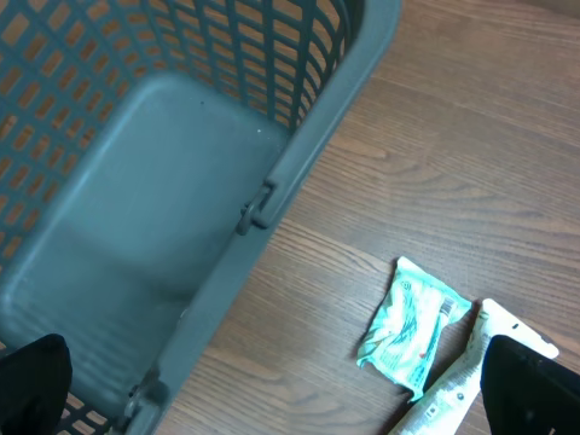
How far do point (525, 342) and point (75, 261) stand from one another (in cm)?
48.2

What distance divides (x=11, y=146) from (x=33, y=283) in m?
0.168

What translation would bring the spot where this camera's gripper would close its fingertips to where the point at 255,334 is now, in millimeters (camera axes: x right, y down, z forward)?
(-33, 97, 343)

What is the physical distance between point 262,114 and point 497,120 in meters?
0.281

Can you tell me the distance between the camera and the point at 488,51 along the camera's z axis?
0.499 meters

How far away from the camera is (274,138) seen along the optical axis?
463mm

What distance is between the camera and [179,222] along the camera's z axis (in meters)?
0.447

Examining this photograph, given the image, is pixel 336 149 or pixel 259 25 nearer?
pixel 259 25

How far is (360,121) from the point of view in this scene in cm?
48.6

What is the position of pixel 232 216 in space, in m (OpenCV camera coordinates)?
(-0.066, -0.001, 0.448)

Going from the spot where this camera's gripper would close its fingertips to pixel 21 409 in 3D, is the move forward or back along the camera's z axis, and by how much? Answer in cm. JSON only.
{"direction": "back", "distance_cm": 1.9}

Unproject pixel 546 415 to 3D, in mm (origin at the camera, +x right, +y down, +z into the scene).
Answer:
(44, 34, 69)

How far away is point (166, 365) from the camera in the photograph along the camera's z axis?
172 millimetres

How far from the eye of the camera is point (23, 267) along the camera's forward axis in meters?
0.435

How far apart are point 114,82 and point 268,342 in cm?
34.1

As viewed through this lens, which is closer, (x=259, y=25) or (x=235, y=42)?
(x=259, y=25)

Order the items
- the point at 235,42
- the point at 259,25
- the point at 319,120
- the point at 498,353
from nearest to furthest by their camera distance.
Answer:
the point at 498,353 < the point at 319,120 < the point at 259,25 < the point at 235,42

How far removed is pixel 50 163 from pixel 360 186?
13.71 inches

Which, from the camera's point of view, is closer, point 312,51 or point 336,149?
point 312,51

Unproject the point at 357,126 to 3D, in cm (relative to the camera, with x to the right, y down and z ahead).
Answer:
(8.1, -11.1, 48.5)

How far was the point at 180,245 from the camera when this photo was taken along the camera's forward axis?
1.449 ft

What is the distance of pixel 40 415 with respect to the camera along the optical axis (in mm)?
81

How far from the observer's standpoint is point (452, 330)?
0.433m

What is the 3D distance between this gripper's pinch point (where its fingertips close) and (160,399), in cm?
10.1

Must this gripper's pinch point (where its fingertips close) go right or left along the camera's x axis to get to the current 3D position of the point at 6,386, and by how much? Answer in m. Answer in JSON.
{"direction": "left", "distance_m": 0.047}

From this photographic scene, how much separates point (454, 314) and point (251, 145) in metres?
0.288

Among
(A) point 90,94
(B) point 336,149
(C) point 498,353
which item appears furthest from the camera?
(B) point 336,149
